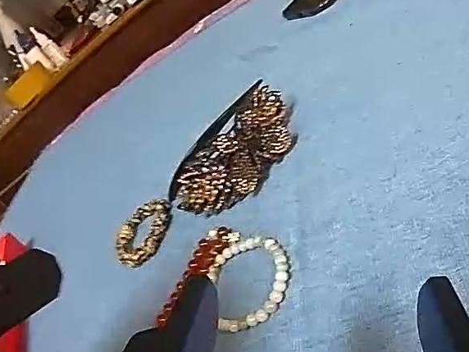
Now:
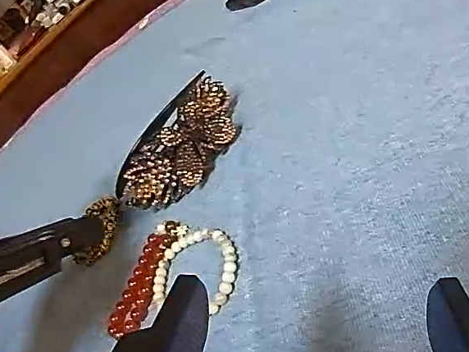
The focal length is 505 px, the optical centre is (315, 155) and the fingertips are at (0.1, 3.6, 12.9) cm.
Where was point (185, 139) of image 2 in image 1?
[241, 146]
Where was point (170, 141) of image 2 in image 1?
[225, 148]
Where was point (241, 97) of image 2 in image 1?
[297, 107]
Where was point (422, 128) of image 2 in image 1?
out of view
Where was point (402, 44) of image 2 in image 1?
[459, 62]
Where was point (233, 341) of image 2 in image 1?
[280, 349]
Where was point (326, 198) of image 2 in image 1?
[380, 212]
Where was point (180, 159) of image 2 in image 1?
[235, 166]
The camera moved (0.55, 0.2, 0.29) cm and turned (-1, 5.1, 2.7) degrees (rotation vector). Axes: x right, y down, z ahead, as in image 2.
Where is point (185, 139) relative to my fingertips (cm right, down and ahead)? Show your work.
Same point in image 1: (241, 146)
Lens distortion: small
With the camera's turn undone = (241, 146) rotated by (1, -5.1, -2.7) degrees = (194, 142)
Parallax in x = 194 - 185 = 9 px, too small to triangulate
Depth by eye ~ 30.6 cm
Right of the camera = (x - centre x) * depth / focal length = (185 - 315) * 30.6 / 505 = -7.9 cm
Down from the camera = (y - centre y) * depth / focal length = (139 - 155) * 30.6 / 505 = -1.0 cm
Offset = (right, down, depth) - fingertips = (-7.9, -1.0, 30.6) - (0.1, 3.6, 12.9) = (-8.0, -4.6, 17.7) cm
Is that point where the fingertips would close? no
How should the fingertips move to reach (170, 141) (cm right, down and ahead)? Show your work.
Same point in image 1: (225, 148)
Lens distortion: small
With the camera's turn undone = (225, 148) rotated by (1, -5.1, -2.7) degrees = (177, 144)
Parallax in x = 177 - 170 = 7 px, too small to triangulate
Depth by eye ~ 30.2 cm
Right of the camera ~ -8.9 cm
Down from the camera ~ -0.9 cm
Offset = (right, down, depth) - fingertips = (-8.9, -0.9, 30.2) - (0.1, 3.6, 12.9) = (-9.0, -4.5, 17.3) cm
Is that point where the fingertips would close? no
